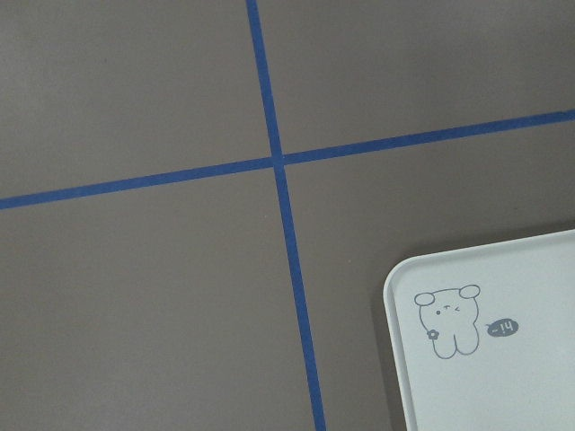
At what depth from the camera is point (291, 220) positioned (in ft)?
1.257

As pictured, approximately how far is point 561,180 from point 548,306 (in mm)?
115

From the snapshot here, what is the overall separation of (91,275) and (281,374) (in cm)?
19.7

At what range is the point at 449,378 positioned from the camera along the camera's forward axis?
0.376 m

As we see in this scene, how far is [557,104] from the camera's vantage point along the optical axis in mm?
380

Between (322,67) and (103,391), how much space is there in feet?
1.179

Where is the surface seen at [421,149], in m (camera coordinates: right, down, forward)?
(0.122, -0.063, 0.382)

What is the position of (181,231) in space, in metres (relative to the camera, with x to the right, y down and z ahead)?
(-0.098, 0.012, 0.384)

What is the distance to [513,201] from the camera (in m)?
0.380

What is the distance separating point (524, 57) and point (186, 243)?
35.4 cm

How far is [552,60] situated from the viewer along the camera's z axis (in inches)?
14.98

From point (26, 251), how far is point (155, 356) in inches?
6.07

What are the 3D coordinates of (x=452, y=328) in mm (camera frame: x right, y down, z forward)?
(148, 99, 376)

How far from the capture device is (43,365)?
1.262 feet

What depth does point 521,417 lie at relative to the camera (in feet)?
1.232

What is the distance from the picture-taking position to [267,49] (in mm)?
385

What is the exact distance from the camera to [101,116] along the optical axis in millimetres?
386

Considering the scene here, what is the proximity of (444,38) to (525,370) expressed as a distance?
0.311 metres
